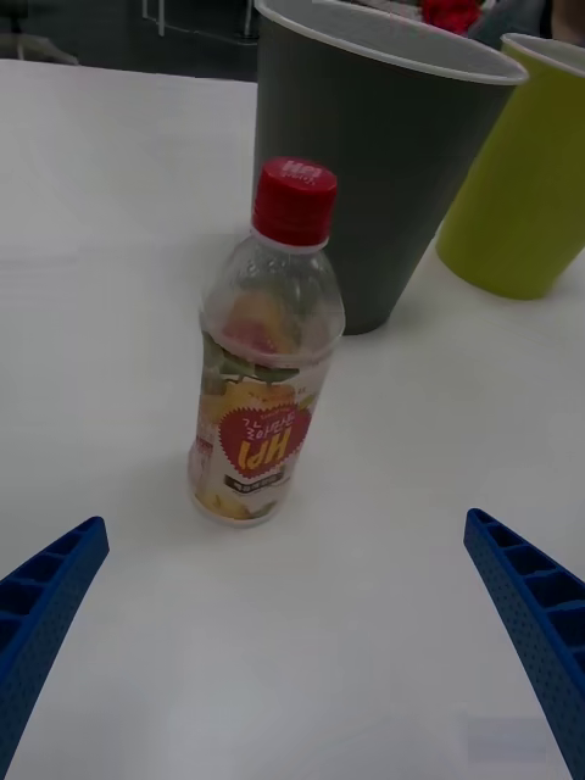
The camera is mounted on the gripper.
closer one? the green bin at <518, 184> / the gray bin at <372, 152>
gray bin

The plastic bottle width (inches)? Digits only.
2.5

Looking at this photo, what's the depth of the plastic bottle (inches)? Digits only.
8.0

